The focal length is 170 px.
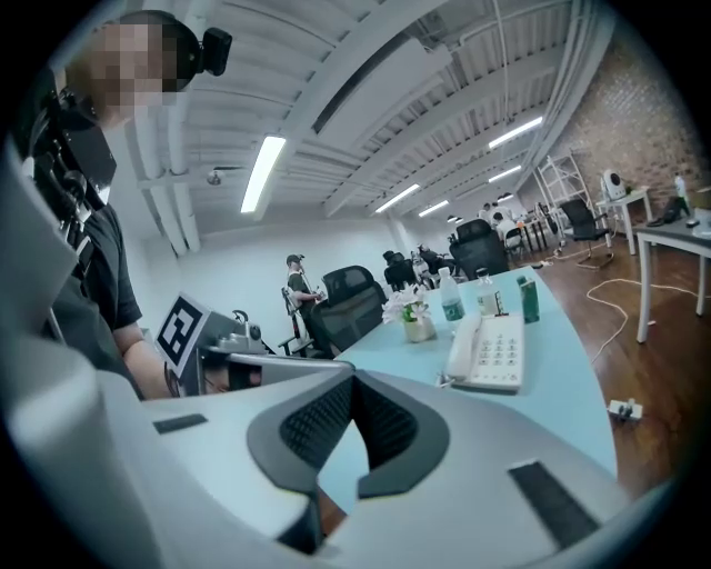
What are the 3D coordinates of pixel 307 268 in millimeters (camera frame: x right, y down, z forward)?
(-940, -294, 3148)

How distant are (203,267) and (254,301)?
1.002 meters

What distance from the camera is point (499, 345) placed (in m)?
0.289

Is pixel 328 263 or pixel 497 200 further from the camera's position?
pixel 497 200

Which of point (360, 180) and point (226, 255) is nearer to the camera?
point (226, 255)

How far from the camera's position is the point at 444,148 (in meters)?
2.866

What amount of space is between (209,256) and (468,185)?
6.678 meters

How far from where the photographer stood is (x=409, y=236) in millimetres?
4781

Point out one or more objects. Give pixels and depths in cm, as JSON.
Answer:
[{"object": "phone", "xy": [490, 350], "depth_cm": 29.4}]

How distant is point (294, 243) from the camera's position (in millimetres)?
3110

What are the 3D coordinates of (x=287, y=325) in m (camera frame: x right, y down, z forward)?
(-1.178, 0.709, 2.714)

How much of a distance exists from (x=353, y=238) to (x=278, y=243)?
1797 millimetres

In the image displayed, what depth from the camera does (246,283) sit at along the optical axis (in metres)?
2.462

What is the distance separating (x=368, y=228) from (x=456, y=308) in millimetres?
4209

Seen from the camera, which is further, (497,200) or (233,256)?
(497,200)

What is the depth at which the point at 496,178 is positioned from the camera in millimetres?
3676

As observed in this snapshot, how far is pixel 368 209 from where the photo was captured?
4.500m

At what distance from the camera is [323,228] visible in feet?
11.729
